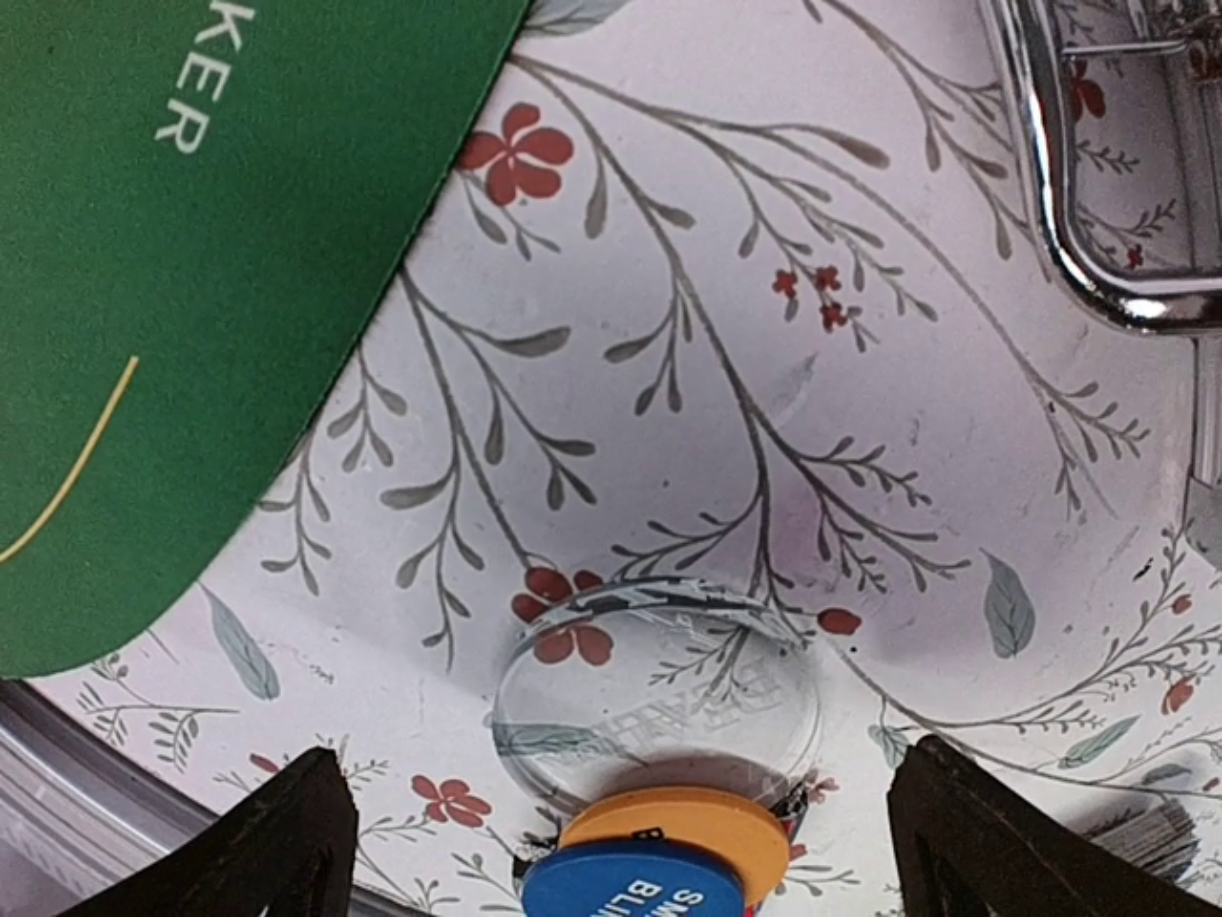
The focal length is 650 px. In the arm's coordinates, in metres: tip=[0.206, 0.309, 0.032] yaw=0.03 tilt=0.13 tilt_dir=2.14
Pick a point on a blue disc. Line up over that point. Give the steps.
Blue disc: pixel (608, 877)
Spot straight below the gripper: (629, 707)
Offset right in the picture ≈ -0.004 m
Offset up in the picture ≈ -0.036 m
Picture right, in the arm's axes = (cos(yaw), sin(yaw)) = (cos(0.03), sin(0.03)) = (1.000, 0.030)
Picture up, in the arm's axes = (-sin(yaw), cos(yaw)) = (-0.030, 1.000)
Move = offset right * picture right + offset up * picture up = -0.004 * (1.000, 0.030) + (-0.036) * (-0.030, 1.000) = (-0.003, -0.036) m
Goal = tip + move = (0.206, 0.309) + (-0.003, -0.036) = (0.203, 0.273) m
Length of the move = sqrt((-0.003)^2 + (-0.036)^2) = 0.036 m
Lined up before moving (within 0.02 m)? 0.036 >= 0.02, so no
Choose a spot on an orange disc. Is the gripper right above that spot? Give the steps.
Orange disc: pixel (718, 822)
Spot straight below the gripper: (629, 707)
Offset right in the picture ≈ 0.017 m
Offset up in the picture ≈ -0.022 m
Picture right, in the arm's axes = (cos(yaw), sin(yaw)) = (cos(0.03), sin(0.03)) = (1.000, 0.030)
Picture up, in the arm's axes = (-sin(yaw), cos(yaw)) = (-0.030, 1.000)
Move = offset right * picture right + offset up * picture up = 0.017 * (1.000, 0.030) + (-0.022) * (-0.030, 1.000) = (0.018, -0.021) m
Goal = tip + move = (0.206, 0.309) + (0.018, -0.021) = (0.224, 0.288) m
Length of the move = sqrt(0.018^2 + (-0.021)^2) = 0.028 m
Lined up (within 0.02 m)? 0.028 >= 0.02, so no
